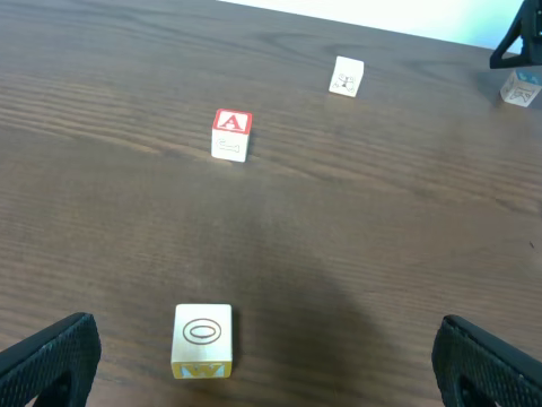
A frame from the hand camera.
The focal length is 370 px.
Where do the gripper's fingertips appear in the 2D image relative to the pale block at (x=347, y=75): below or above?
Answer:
below
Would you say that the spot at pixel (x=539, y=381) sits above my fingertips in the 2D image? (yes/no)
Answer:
no
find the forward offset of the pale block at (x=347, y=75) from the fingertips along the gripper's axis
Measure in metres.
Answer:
0.344 metres
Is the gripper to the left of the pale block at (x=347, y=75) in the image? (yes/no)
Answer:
yes
